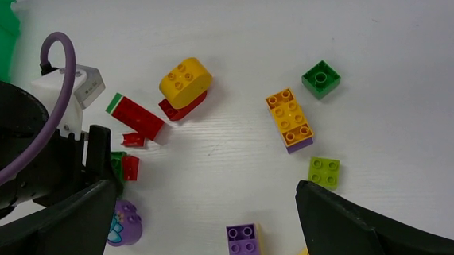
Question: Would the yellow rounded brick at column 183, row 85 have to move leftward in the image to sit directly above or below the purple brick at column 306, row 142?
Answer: No.

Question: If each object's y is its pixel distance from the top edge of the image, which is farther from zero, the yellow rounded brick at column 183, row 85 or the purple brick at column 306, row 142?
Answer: The purple brick.

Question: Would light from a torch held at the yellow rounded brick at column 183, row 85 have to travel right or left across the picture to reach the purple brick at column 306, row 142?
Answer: Right.

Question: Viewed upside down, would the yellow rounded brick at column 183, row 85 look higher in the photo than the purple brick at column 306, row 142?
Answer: No.

